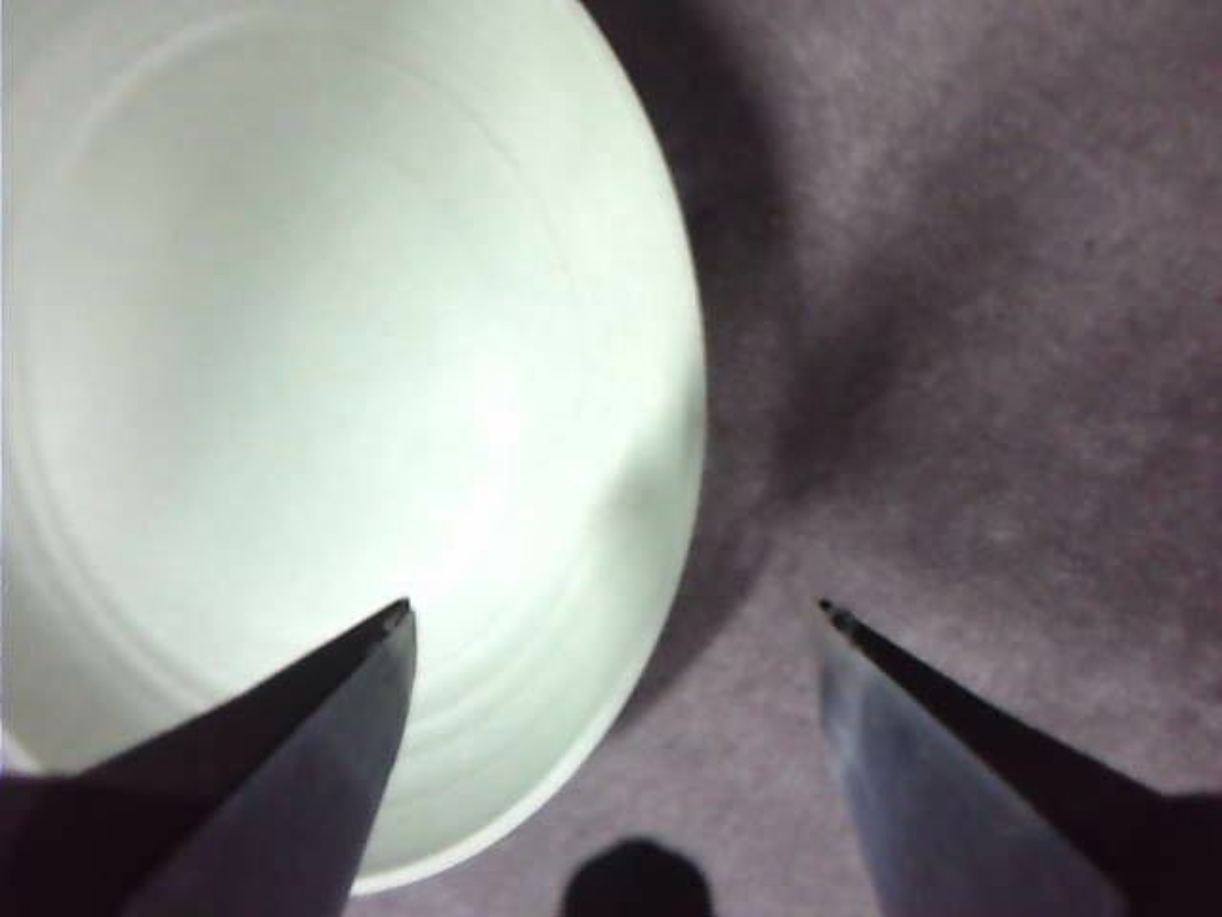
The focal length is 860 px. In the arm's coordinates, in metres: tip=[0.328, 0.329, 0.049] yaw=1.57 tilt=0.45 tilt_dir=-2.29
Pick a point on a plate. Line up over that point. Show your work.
Plate: pixel (354, 348)
Spot straight below the gripper: (643, 608)
Error right in the picture ≈ -0.069 m
Error up in the picture ≈ 0.043 m
Picture right, in the arm's axes = (cos(yaw), sin(yaw)) = (cos(1.57), sin(1.57)) = (0.001, 1.000)
Picture up, in the arm's axes = (-sin(yaw), cos(yaw)) = (-1.000, 0.001)
Move = error right * picture right + error up * picture up = -0.069 * (0.001, 1.000) + 0.043 * (-1.000, 0.001) = (-0.043, -0.069) m
New position = tip + move = (0.328, 0.329) + (-0.043, -0.069) = (0.285, 0.260) m
Distance to move = sqrt((-0.043)^2 + (-0.069)^2) = 0.081 m
Lined up before the move (within 0.02 m)? 0.081 >= 0.02, so no
